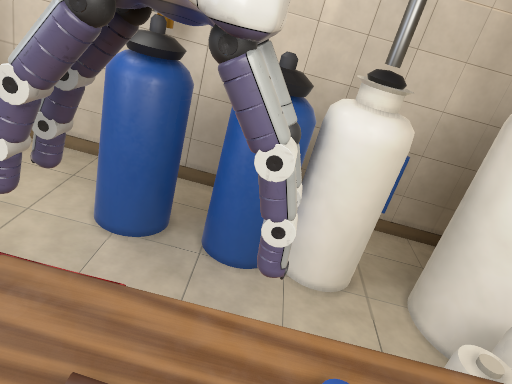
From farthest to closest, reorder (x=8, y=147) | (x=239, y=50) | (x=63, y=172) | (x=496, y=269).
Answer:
(x=63, y=172) → (x=496, y=269) → (x=8, y=147) → (x=239, y=50)

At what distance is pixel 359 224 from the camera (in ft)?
5.823

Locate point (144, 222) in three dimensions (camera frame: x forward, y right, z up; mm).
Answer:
(1926, -563, -154)

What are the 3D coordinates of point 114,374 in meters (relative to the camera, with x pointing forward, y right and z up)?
(0.420, -0.156, -0.201)

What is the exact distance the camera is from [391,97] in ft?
5.321

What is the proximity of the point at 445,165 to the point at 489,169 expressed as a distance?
91.9 centimetres

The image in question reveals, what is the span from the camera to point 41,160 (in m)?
0.355

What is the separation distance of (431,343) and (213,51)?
194.1cm

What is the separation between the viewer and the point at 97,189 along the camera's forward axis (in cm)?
191.1

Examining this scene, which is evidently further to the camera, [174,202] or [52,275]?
[174,202]

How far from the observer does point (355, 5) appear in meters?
2.160

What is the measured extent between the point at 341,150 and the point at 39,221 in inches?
58.27

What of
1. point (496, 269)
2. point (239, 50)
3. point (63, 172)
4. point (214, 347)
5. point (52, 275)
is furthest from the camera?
point (63, 172)

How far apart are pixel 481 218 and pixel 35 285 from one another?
1659mm

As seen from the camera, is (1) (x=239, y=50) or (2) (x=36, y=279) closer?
(1) (x=239, y=50)

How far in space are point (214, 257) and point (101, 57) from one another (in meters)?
1.696

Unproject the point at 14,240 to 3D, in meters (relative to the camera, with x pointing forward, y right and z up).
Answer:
(1.701, -1.077, -0.216)

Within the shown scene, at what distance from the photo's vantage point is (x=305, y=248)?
1.878 m

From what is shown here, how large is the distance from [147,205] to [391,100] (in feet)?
4.043

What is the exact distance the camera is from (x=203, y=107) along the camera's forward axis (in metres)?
2.473

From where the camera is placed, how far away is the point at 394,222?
2.703 meters

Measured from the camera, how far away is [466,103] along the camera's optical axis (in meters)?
2.331
